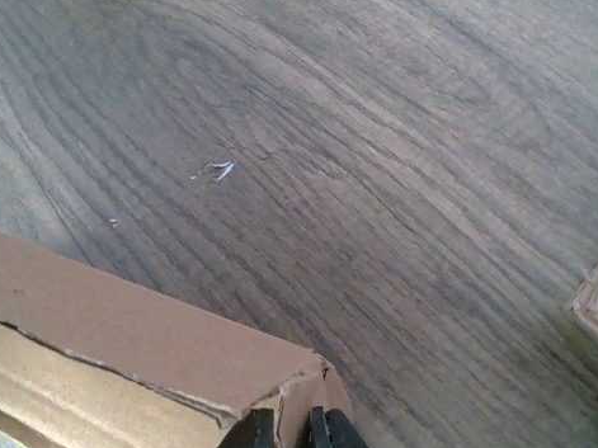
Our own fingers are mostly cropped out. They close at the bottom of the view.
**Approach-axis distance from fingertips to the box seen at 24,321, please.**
1.1 cm.

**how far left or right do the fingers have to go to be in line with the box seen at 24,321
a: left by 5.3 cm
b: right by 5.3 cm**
a

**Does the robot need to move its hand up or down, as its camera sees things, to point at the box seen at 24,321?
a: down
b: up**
b

